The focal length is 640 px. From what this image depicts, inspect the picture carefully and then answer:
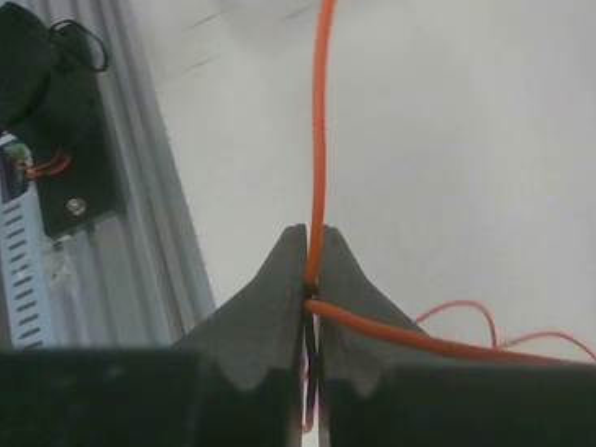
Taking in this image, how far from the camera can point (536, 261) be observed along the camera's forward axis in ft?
1.339

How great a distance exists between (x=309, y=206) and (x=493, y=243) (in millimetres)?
132

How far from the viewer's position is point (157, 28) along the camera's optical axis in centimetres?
56.0

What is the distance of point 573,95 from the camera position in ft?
1.419

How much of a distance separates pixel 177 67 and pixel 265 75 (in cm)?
8.3

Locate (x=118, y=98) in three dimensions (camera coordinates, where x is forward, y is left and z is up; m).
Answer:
(0.543, 0.154, 0.107)

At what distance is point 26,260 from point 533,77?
42.0cm

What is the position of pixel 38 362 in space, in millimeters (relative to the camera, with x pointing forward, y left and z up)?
(35, 14, -7)

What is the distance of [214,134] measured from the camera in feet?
1.670

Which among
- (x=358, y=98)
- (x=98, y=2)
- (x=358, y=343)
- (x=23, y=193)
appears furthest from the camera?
(x=98, y=2)

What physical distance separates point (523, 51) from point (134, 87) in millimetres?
319

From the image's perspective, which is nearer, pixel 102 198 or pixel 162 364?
pixel 162 364

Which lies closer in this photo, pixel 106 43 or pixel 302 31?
pixel 302 31

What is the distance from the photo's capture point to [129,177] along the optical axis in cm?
51.5

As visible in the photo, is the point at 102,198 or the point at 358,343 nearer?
the point at 358,343

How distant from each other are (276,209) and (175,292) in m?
0.097

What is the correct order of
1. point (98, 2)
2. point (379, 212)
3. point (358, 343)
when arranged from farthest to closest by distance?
1. point (98, 2)
2. point (379, 212)
3. point (358, 343)

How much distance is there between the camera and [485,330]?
0.405m

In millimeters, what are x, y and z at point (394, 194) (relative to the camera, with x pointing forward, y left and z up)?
(450, -68, 21)

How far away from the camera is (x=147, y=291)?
1.589 ft

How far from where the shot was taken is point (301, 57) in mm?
506

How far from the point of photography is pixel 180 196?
501mm

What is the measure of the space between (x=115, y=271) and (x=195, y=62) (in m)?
0.186
